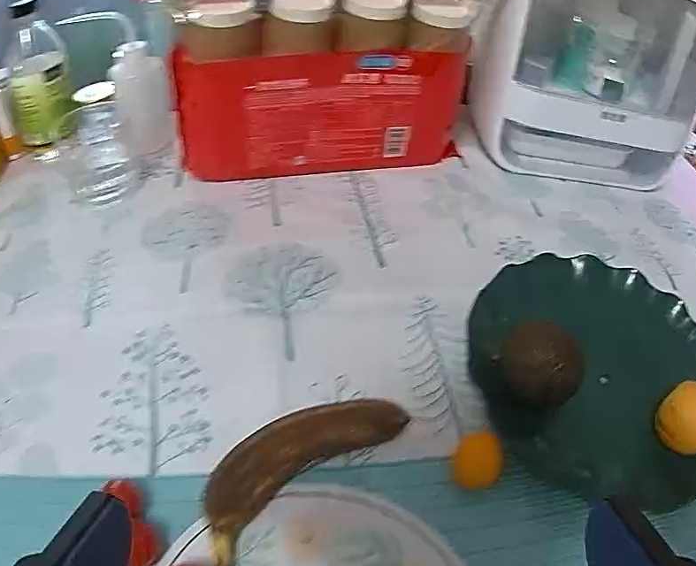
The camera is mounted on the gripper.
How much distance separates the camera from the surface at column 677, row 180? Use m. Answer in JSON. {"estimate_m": 0.638}
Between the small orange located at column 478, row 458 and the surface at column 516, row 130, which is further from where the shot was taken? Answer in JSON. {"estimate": "surface at column 516, row 130"}
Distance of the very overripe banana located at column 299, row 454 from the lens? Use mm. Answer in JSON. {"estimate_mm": 308}
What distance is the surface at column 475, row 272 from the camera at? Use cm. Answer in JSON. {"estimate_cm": 47.0}
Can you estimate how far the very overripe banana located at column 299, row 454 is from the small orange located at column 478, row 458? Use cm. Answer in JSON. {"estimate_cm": 10.9}
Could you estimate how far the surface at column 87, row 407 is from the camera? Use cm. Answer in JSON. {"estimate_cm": 35.0}
